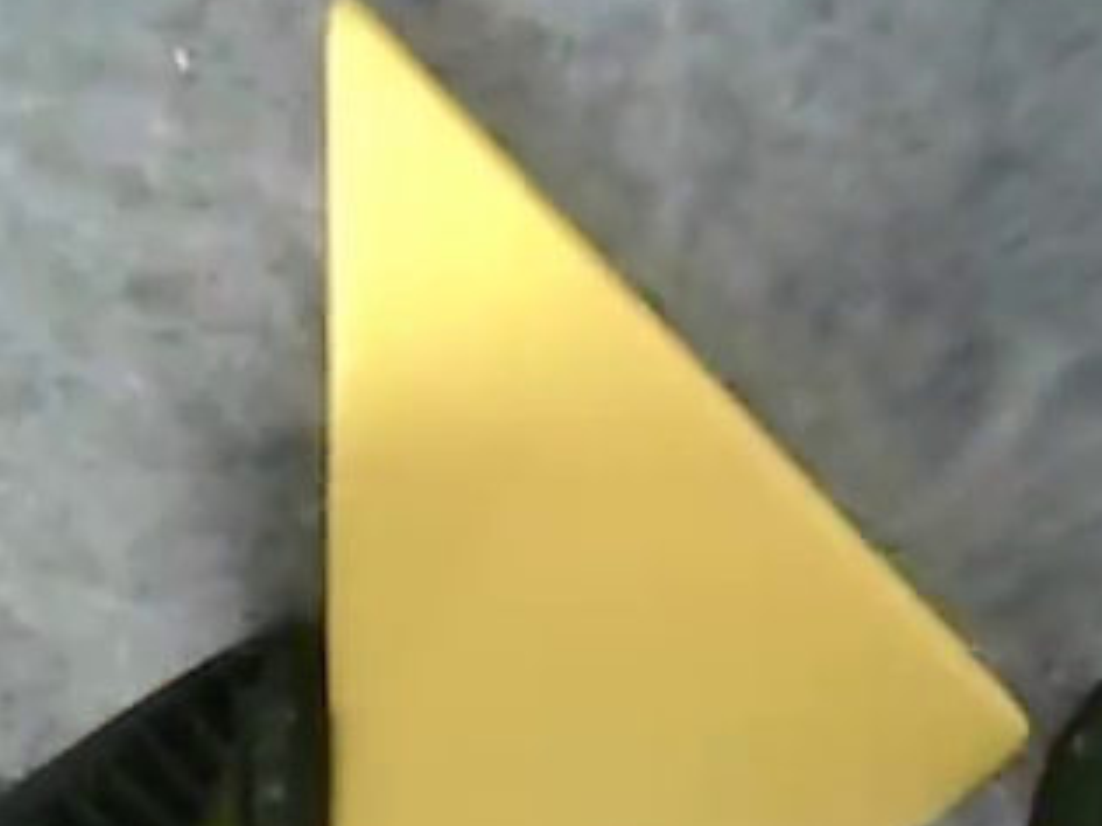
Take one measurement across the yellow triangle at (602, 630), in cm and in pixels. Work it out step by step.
Actual size ≈ 4.3 cm
Opposite edges: (332, 629), (947, 632)
Apparent size = √((947 - 332)² + (632 - 629)²) = 615 px
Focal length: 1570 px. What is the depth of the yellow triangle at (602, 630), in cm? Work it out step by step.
Distance from the camera = focal length × actual size / apparent size = 1570 × 4.3 / 615 = 11.0 cm
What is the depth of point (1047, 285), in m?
0.110
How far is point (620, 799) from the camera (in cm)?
11.3
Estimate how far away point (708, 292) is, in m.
0.109
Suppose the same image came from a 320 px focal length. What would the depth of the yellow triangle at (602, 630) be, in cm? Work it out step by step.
Distance from the camera = focal length × actual size / apparent size = 320 × 4.3 / 615 = 2.2 cm
